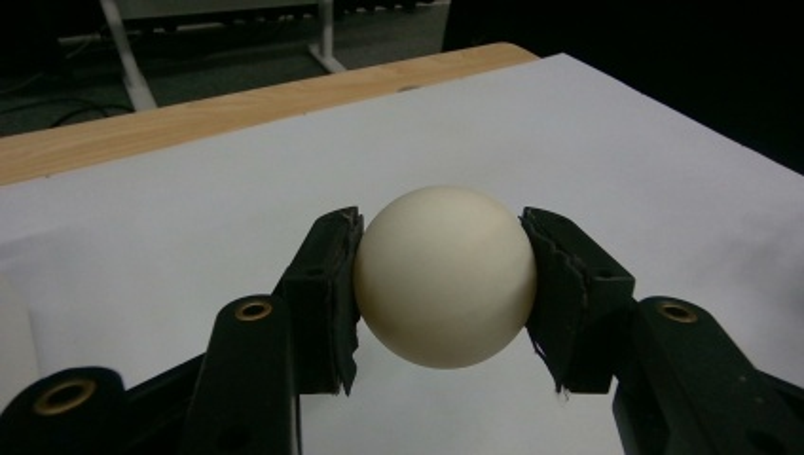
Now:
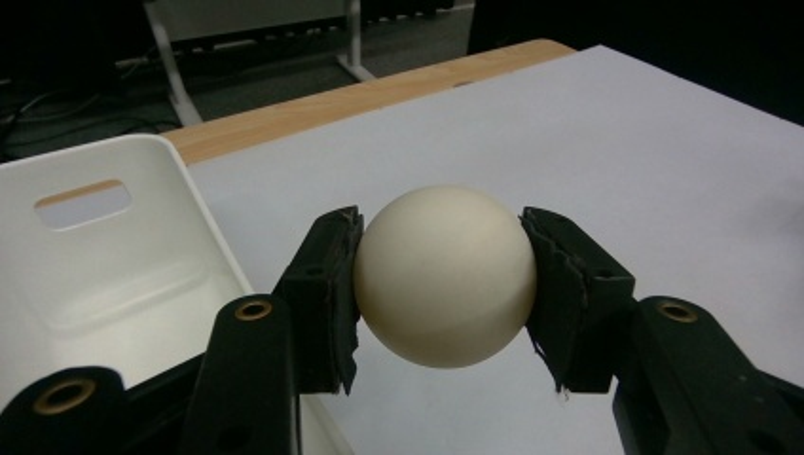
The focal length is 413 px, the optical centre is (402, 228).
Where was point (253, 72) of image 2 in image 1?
[218, 58]
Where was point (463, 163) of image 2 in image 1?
[389, 186]
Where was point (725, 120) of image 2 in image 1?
[688, 144]
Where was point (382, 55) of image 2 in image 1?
[357, 47]
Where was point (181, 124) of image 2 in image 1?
[133, 108]
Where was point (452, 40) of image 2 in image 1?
[430, 36]
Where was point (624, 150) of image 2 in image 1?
[576, 176]
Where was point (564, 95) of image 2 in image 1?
[518, 108]
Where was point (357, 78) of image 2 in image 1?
[328, 70]
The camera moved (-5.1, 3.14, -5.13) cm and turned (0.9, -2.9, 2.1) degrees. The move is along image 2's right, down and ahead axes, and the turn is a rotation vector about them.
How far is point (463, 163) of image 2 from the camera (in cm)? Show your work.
In image 1: (389, 186)
Lens distortion: small
Without the rotation = (389, 186) rotated by (-0.9, 2.9, -2.1) degrees = (408, 193)
Parallax in x = 408 - 463 = -55 px
Pixels from centre = 408 - 402 = 6 px
Depth = (focal length * move right - pixels from centre * move ahead) / parallax = (413 * (-5.1) - 6 * (-5.13)) / (-55) = (-2106.3 - (-30.78)) / (-55) = -2075.52 / (-55) = 37.7 cm
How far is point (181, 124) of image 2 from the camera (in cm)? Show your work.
In image 1: (133, 108)
Lens distortion: small
Without the rotation = (133, 108) rotated by (-0.9, 2.9, -2.1) degrees = (159, 128)
Parallax in x = 159 - 181 = -22 px
Pixels from centre = 159 - 402 = -243 px
Depth = (focal length * move right - pixels from centre * move ahead) / parallax = (413 * (-5.1) - (-243) * (-5.13)) / (-22) = (-2106.3 - 1246.59) / (-22) = -3352.89 / (-22) = 152.4 cm
